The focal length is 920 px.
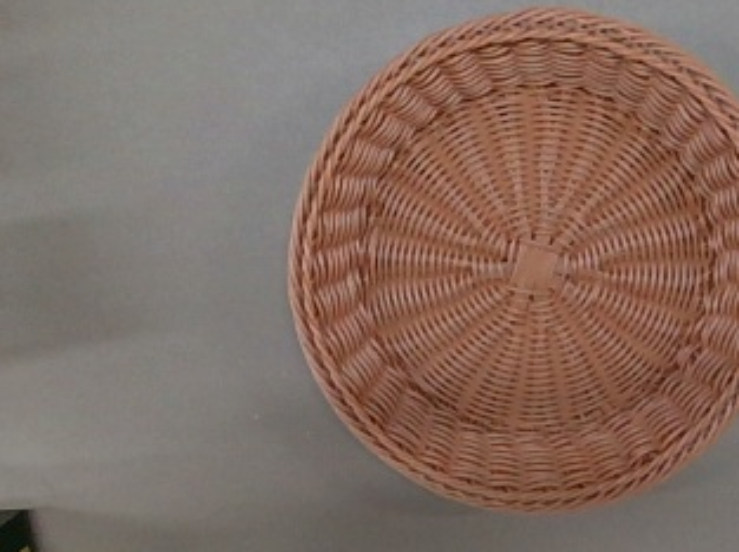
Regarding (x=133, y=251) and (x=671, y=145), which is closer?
(x=671, y=145)

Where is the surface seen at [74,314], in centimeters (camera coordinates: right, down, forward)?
(-19.4, 2.8, 62.8)

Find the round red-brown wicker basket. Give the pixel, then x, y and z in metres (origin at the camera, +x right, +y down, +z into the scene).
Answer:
[539, 260], at (0.107, -0.009, 0.571)

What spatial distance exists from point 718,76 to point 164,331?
0.389m

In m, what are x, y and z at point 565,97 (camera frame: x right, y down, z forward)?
(0.119, -0.107, 0.559)

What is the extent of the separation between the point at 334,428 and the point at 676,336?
23.2 cm

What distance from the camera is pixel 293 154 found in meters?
0.597

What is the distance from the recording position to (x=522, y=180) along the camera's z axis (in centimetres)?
56.8

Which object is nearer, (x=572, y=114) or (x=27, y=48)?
(x=572, y=114)

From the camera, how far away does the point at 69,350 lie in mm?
631

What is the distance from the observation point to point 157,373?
0.624 m

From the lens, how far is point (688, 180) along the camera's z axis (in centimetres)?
54.9

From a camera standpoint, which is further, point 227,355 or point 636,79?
point 227,355

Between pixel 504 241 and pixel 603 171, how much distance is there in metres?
0.074

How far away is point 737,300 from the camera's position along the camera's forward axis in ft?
1.743

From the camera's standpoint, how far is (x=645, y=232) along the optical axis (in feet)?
1.836

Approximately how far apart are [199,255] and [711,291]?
1.071 ft

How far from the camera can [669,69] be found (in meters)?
0.507
